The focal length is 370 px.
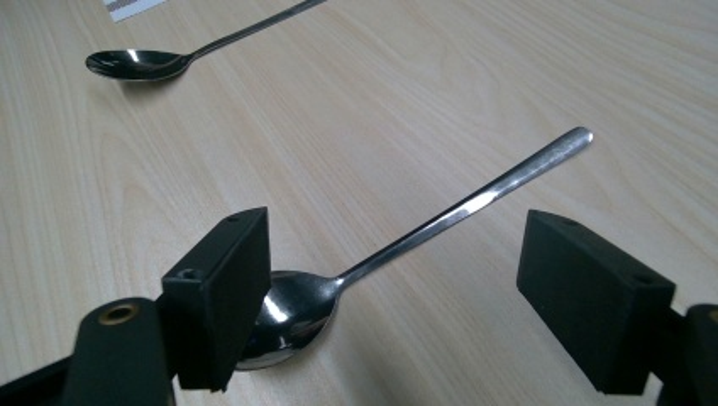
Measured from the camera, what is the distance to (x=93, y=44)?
0.24 m

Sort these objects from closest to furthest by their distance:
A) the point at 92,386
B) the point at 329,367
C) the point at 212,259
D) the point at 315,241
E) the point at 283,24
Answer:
1. the point at 92,386
2. the point at 212,259
3. the point at 329,367
4. the point at 315,241
5. the point at 283,24

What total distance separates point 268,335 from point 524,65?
18.2cm

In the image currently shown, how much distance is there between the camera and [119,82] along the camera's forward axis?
0.22m

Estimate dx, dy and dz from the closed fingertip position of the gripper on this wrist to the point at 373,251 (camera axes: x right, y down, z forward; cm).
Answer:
(-0.2, 1.1, 3.9)

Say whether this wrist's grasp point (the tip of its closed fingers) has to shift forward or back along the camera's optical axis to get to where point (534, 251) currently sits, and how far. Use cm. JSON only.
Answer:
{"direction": "back", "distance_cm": 1.9}

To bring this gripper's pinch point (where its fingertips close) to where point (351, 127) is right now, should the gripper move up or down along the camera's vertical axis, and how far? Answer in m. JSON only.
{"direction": "up", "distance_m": 0.047}

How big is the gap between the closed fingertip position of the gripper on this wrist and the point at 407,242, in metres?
0.04

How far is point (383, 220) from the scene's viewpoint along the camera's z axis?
0.519 ft

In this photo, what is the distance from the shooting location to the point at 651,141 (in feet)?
0.54

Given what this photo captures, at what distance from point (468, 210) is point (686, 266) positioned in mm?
82

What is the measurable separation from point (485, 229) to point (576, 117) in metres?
0.08

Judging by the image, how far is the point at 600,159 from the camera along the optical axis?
0.16 m

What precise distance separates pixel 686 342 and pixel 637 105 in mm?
157

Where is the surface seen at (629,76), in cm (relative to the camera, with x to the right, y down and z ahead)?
(13.7, -6.4, 18.4)

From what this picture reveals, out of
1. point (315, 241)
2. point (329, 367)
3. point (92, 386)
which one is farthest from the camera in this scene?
point (315, 241)

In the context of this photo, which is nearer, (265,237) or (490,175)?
(265,237)

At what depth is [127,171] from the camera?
0.604 ft

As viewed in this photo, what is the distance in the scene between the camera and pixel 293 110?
19.4 centimetres

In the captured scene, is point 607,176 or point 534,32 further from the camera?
point 534,32

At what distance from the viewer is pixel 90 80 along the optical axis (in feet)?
0.72

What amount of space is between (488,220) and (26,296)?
199mm

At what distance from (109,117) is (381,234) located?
169 mm

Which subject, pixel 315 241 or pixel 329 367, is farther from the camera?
pixel 315 241

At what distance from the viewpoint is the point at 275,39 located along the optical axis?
0.733 feet

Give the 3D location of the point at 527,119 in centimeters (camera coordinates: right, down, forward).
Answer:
(8.2, -4.1, 17.7)

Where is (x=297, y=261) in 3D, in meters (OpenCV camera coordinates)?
(-0.025, 0.024, 0.153)
